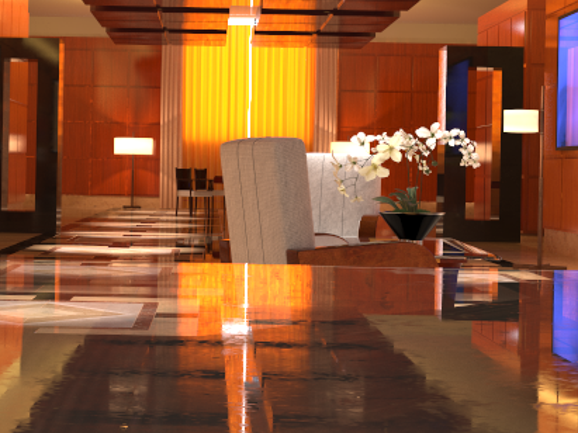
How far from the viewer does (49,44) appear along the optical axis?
51.3 ft

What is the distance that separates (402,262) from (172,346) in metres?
3.81

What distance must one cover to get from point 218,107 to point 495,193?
469 inches

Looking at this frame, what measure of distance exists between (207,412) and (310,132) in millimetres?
27044

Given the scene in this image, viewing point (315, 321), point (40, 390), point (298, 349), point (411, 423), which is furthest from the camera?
point (315, 321)

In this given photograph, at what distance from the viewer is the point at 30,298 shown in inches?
34.3

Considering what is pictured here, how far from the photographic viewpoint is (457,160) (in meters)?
16.0

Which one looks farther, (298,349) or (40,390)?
(298,349)

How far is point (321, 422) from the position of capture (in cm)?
47

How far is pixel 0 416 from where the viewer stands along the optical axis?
458mm

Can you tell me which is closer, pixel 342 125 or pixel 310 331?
pixel 310 331

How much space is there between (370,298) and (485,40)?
791 inches

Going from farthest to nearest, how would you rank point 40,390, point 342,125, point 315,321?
point 342,125, point 315,321, point 40,390

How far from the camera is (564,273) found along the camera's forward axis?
1229mm

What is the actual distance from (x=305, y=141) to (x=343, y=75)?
5.53ft

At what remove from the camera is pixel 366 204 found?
7774mm

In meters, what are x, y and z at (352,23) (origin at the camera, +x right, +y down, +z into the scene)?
(1.02, -3.14, 20.23)

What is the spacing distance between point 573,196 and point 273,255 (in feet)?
30.6

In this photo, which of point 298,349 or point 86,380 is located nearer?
point 86,380

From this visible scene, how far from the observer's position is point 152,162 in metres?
27.3

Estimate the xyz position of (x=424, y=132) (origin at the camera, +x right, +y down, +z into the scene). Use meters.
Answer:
(0.69, -0.43, 6.43)

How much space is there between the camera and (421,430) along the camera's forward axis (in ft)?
1.50

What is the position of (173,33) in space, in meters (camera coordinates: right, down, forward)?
(-2.05, -3.27, 22.02)
